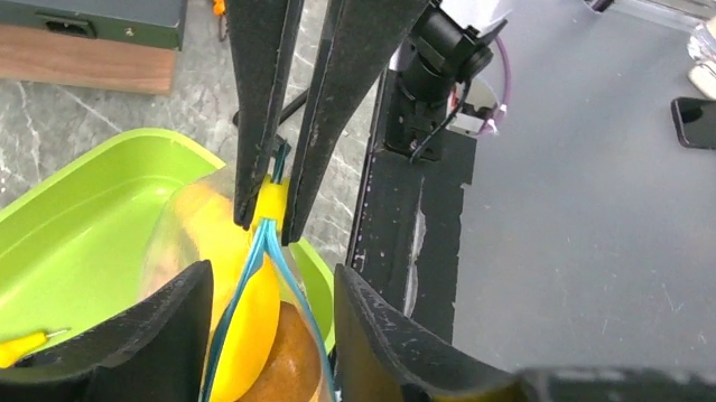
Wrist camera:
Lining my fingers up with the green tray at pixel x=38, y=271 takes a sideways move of 24.0cm to the left.
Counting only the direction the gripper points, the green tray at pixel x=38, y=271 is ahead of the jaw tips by 16.8cm.
